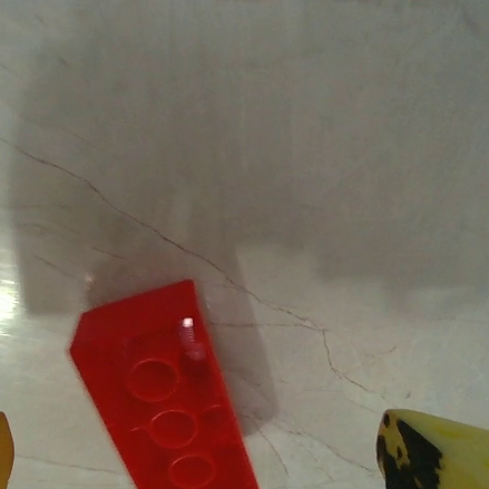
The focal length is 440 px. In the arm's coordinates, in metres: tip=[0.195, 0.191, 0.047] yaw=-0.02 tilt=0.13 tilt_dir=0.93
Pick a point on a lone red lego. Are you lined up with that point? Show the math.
Lone red lego: pixel (165, 401)
Spot straight below the gripper: (188, 389)
Gap right in the image ≈ -0.006 m
Gap up in the image ≈ -0.003 m
Image right, in the arm's axes = (cos(yaw), sin(yaw)) = (cos(-0.02), sin(-0.02)) = (1.000, -0.020)
Image up, in the arm's axes = (-sin(yaw), cos(yaw)) = (0.020, 1.000)
Move = gap right · image right + gap up · image up = -0.006 · (1.000, -0.020) + (-0.003) · (0.020, 1.000) = (-0.006, -0.003) m
New position = tip + move = (0.195, 0.191) + (-0.006, -0.003) = (0.189, 0.188) m
Distance to move = √((-0.006)² + (-0.003)²) = 0.007 m
Lined up (within 0.02 m)? 0.007 < 0.02, so yes
